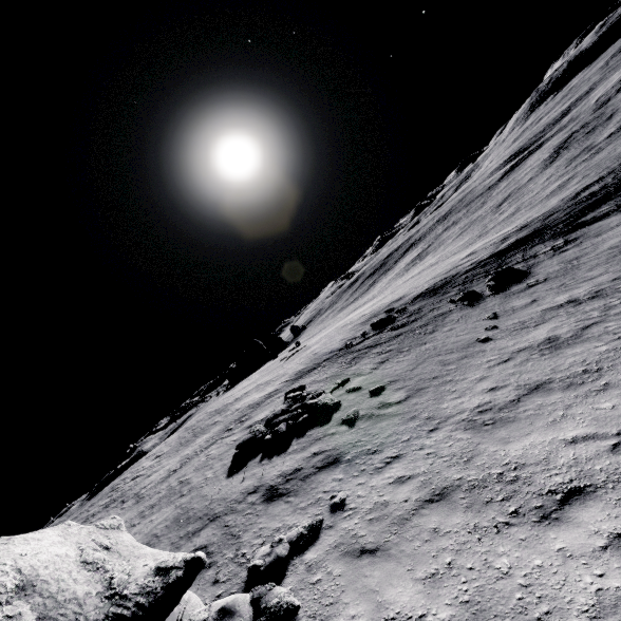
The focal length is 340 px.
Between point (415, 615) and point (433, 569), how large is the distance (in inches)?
28.8

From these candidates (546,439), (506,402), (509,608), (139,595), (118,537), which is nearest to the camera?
(509,608)

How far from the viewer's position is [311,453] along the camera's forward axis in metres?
11.8

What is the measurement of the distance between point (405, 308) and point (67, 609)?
25090mm

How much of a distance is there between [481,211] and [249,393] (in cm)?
5354

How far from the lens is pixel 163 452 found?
96.4ft

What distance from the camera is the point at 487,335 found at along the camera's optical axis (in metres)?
14.6

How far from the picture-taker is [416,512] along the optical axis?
6.72m

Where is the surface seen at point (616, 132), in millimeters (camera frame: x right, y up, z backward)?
(34844, 20288, -38378)

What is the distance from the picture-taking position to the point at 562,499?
5439 mm

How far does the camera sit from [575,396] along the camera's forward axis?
25.6 ft

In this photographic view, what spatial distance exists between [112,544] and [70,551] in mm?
1053

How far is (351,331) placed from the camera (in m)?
30.0

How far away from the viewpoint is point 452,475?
23.8 feet

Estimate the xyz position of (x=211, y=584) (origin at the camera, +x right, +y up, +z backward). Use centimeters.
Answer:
(-218, -604, -758)

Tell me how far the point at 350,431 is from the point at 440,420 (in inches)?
135

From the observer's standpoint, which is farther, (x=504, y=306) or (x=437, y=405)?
(x=504, y=306)

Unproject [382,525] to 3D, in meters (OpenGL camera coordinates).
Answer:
(1.43, -4.26, -6.83)

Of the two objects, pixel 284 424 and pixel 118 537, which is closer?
pixel 118 537

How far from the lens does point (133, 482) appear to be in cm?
2485

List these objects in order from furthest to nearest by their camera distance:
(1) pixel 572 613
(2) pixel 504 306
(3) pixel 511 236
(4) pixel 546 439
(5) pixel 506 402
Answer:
1. (3) pixel 511 236
2. (2) pixel 504 306
3. (5) pixel 506 402
4. (4) pixel 546 439
5. (1) pixel 572 613

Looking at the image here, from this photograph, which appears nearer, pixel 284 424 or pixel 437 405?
pixel 437 405

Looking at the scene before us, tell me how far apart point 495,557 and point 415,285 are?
31005mm
